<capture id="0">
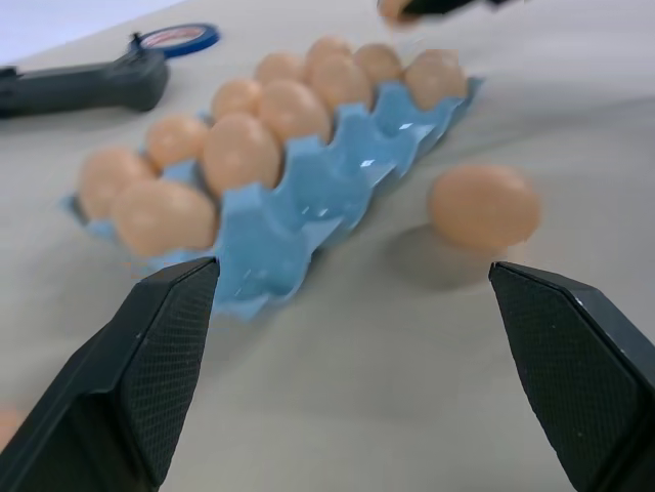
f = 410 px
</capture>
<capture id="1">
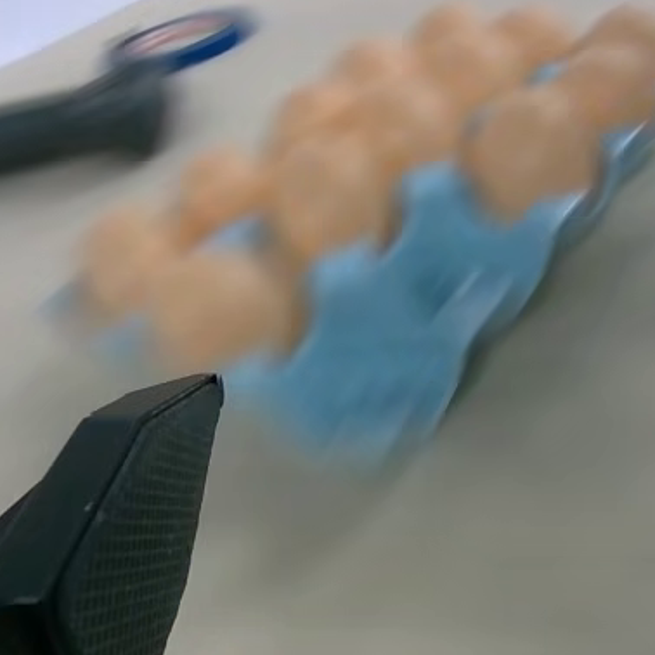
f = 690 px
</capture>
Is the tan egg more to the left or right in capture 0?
left
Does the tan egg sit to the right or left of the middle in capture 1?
right
